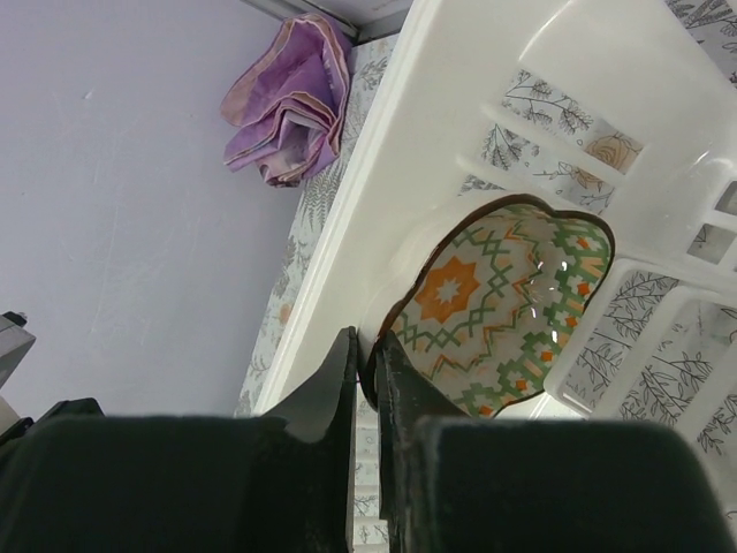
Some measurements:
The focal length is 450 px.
Check whether the spot at column 33, row 460 lies at a greater depth than the rack seen at column 426, row 138.

Nope

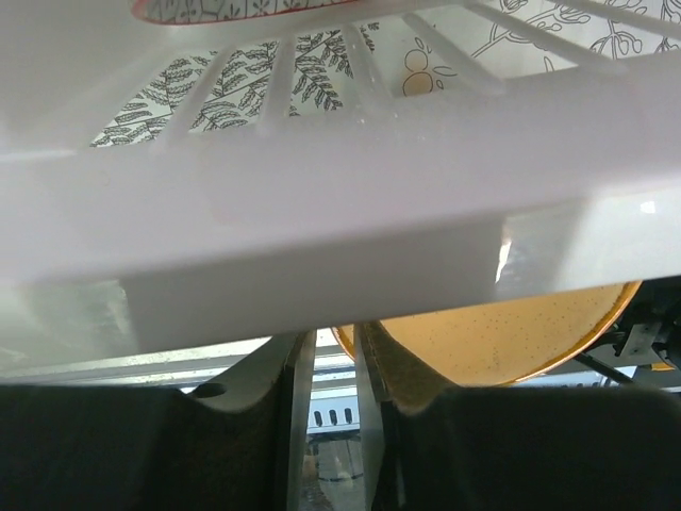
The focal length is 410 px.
Check whether the tan-yellow bowl seen at column 500, row 341 lies at a greater depth than the dish rack seen at column 319, row 213.

Yep

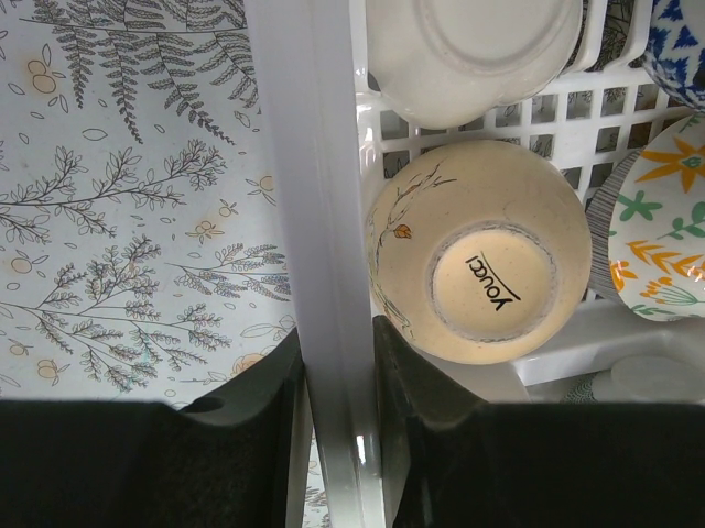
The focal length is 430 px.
Check whether the table seen at column 132, row 220 lies at a greater depth than the white bowl seen at column 474, row 50.

Yep

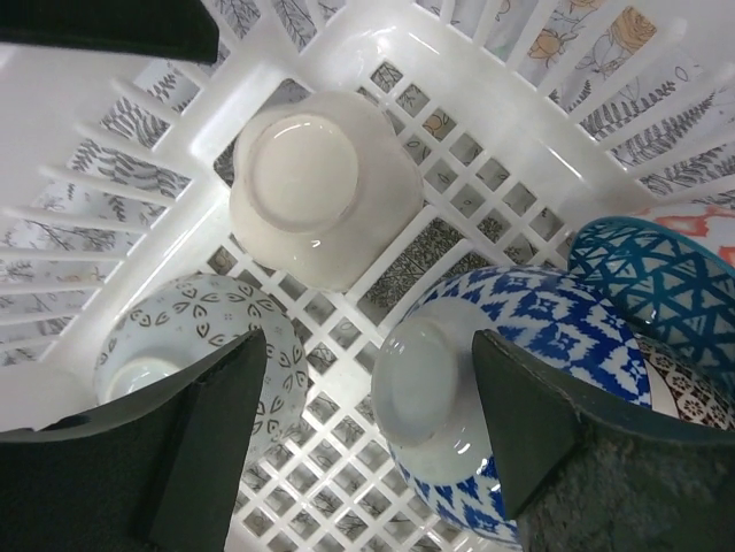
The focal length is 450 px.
Check whether the spot at column 83, row 74 lies at a greater depth than the spot at column 420, row 198.

Nope

